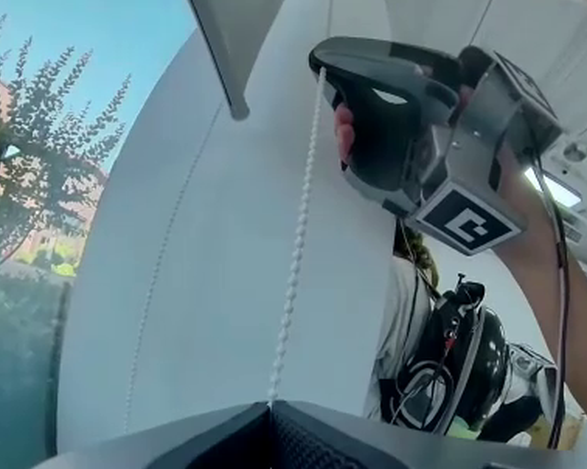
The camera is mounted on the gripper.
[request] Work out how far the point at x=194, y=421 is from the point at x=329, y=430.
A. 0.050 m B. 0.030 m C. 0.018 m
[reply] A
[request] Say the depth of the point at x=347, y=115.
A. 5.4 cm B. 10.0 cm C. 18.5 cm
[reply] C
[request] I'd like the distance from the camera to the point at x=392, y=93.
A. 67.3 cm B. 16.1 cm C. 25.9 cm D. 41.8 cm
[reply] B
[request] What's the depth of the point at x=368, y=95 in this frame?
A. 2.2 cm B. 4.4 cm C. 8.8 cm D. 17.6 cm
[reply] D
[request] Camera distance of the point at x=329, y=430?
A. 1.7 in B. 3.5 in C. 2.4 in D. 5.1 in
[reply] C
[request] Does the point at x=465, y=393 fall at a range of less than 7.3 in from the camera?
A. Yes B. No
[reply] B
